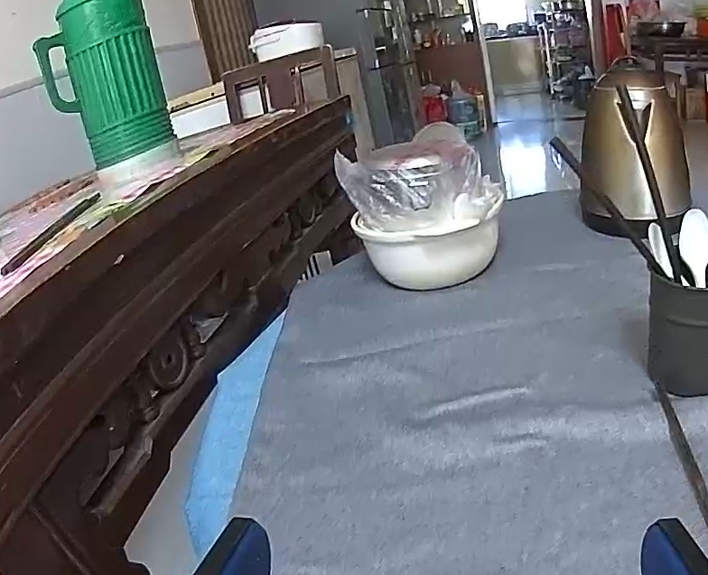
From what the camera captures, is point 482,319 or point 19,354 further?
point 482,319

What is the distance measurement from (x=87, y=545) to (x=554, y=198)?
0.77 m

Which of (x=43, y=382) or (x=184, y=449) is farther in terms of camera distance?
(x=184, y=449)

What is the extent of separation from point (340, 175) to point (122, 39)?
363 millimetres

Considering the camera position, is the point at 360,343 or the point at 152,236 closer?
the point at 152,236

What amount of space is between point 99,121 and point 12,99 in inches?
40.15

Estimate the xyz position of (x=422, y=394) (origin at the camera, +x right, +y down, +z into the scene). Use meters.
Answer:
(0.056, 0.089, 0.453)

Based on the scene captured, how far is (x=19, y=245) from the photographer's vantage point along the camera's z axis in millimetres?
551

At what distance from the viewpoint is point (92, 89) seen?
64.8cm

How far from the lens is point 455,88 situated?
4.13 metres

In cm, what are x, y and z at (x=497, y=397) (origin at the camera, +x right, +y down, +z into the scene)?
(11.4, 8.7, 42.5)

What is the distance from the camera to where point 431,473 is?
0.37 m

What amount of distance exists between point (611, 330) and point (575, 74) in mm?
4668

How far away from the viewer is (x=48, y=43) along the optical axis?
2.026ft

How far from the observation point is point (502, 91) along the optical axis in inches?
184.40

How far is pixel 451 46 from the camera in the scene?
424.7 cm

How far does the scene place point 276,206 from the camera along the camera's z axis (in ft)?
2.44
